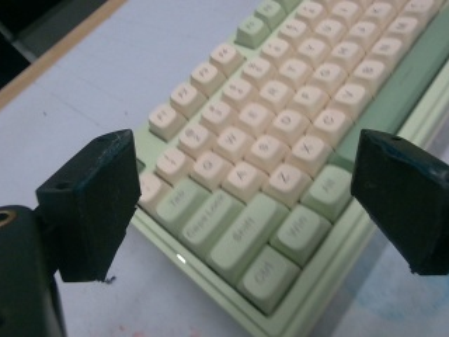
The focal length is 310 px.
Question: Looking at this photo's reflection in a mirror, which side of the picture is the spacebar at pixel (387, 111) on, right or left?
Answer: left

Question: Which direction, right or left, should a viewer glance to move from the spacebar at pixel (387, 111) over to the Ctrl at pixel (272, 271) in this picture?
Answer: left

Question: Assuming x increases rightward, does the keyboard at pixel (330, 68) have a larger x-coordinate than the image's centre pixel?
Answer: yes

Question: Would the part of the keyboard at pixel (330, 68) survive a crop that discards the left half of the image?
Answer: yes

